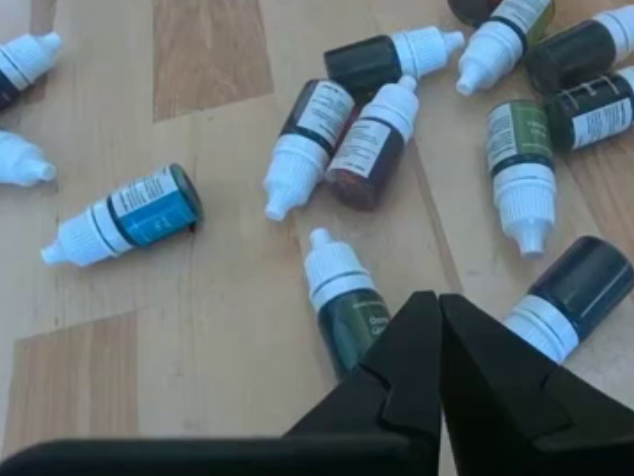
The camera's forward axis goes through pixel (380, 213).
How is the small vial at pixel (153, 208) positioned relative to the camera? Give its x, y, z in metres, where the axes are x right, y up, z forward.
-0.068, 0.002, 0.172
